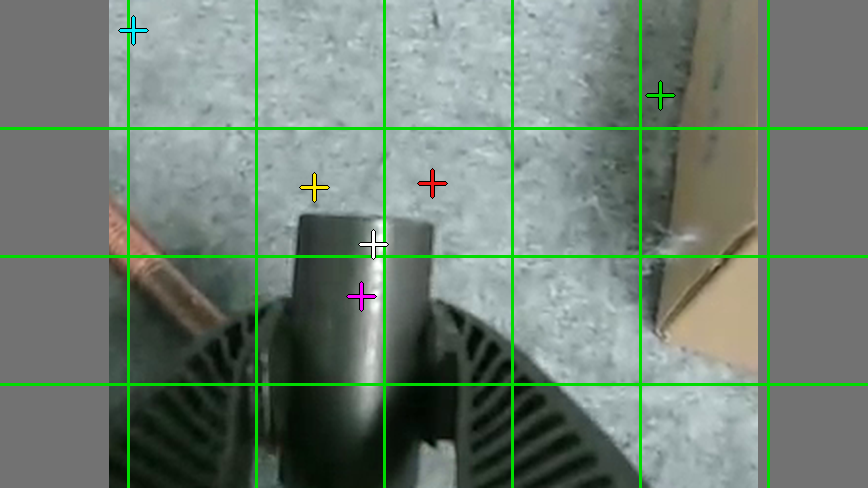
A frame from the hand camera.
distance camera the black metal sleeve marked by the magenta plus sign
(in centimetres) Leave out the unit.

12.0

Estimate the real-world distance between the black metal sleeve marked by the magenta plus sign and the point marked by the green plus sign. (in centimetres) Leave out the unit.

15.8

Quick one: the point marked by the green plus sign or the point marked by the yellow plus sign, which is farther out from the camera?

point marked by the green plus sign

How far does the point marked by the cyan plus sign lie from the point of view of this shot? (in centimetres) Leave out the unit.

22.8

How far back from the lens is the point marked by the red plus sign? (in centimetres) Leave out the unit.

22.0

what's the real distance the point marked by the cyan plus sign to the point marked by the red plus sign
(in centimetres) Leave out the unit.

9.0

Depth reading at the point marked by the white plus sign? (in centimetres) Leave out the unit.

12.1

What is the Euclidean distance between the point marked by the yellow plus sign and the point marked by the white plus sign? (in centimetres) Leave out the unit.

9.5

